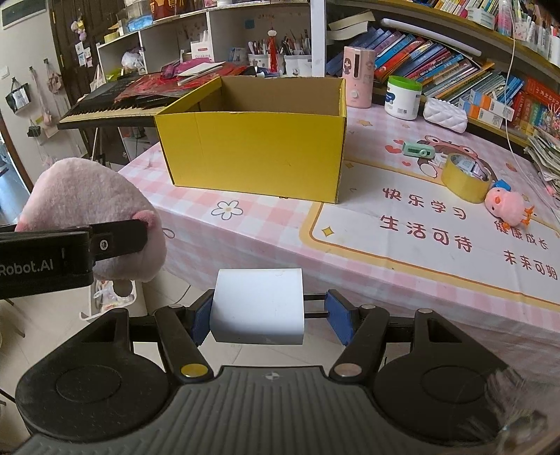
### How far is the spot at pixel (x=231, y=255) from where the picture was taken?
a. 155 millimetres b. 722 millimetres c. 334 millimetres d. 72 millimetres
c. 334 millimetres

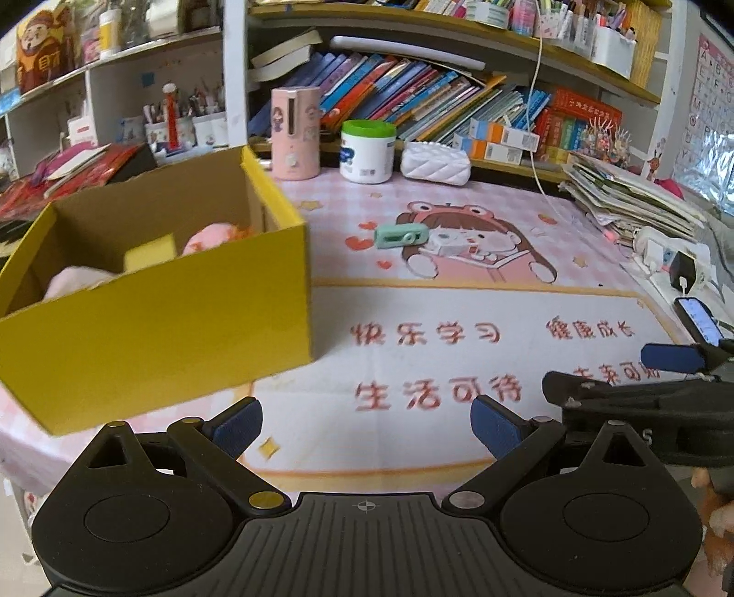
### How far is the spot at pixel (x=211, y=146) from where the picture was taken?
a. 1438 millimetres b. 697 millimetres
b. 697 millimetres

